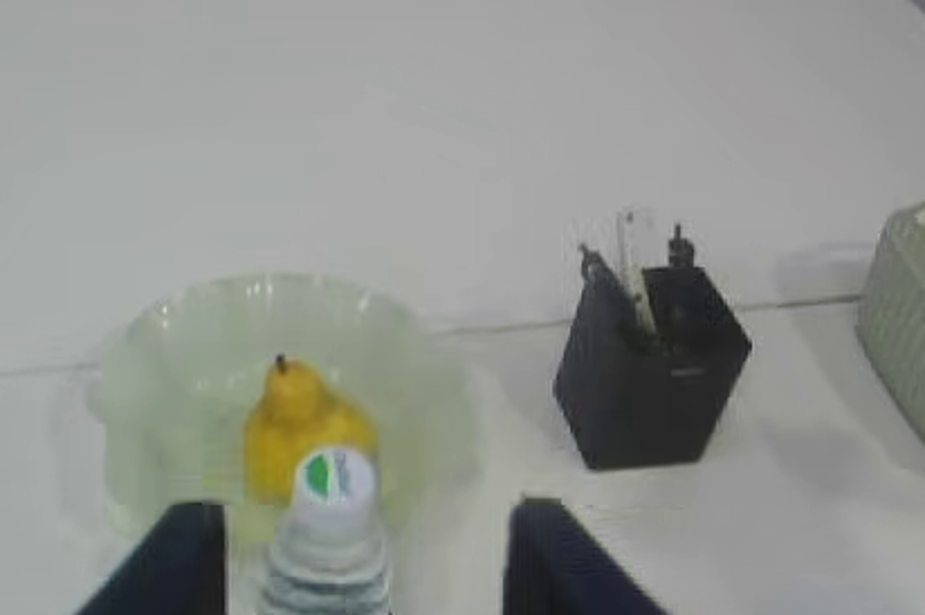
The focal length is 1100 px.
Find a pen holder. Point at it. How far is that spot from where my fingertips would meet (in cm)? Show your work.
Where the fingertips would meet: pixel (368, 580), depth ≈ 12.0 cm
Pen holder: pixel (643, 393), depth ≈ 62.1 cm
Ahead = object depth - fingertip depth = 62.1 - 12.0 = 50.1 cm
Right of the fingertips ≈ 16.4 cm
Down from the fingertips ≈ 2.7 cm
Distance = √(ahead² + right² + down²) = √(50.1² + 16.4² + 2.7²) = 52.8 cm
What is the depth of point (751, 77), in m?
1.041
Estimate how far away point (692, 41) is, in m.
1.085
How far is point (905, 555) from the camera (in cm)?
63.8
